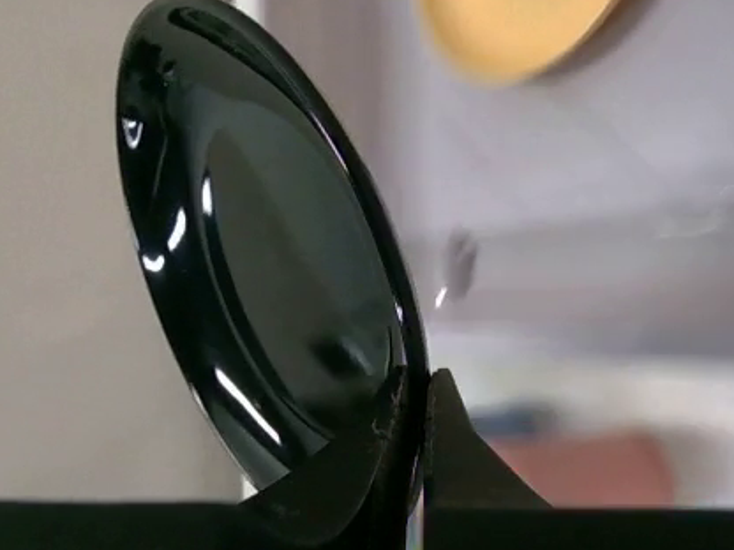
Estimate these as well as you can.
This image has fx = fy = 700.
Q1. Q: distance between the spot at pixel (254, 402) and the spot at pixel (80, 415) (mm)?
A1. About 630 millimetres

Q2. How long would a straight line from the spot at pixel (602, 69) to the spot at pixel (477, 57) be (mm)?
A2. About 96 millimetres

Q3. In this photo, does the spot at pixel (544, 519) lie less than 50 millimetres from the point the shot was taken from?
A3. Yes

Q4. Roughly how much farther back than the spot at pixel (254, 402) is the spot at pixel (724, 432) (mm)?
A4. About 116 millimetres

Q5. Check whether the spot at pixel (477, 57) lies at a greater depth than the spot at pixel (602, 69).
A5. Yes

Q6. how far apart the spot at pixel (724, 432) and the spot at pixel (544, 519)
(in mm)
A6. About 369 millimetres

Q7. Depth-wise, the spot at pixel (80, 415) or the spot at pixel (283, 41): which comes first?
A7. The spot at pixel (283, 41)

